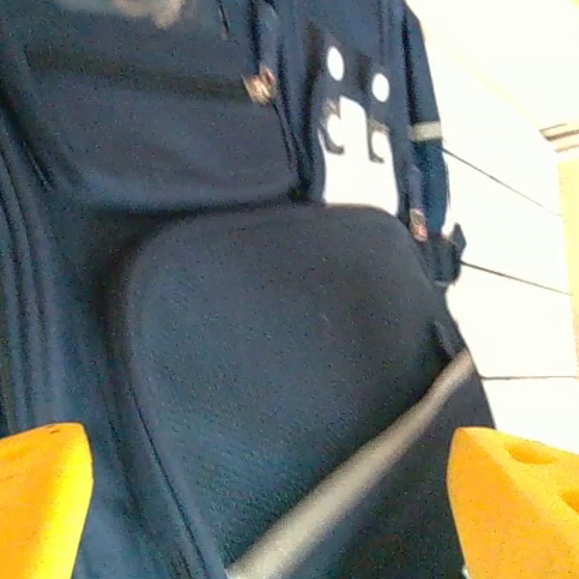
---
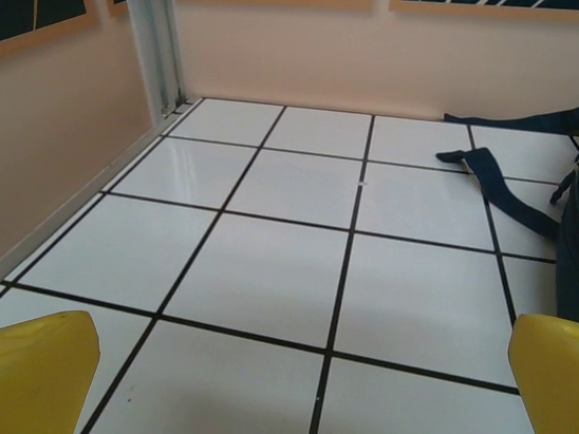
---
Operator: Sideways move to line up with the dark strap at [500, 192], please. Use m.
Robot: Something like 0.158 m to the right.
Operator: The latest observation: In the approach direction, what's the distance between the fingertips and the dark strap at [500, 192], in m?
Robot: That'd be 0.224 m.
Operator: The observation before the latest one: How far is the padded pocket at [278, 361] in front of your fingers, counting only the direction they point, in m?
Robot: 0.097 m along the approach axis.
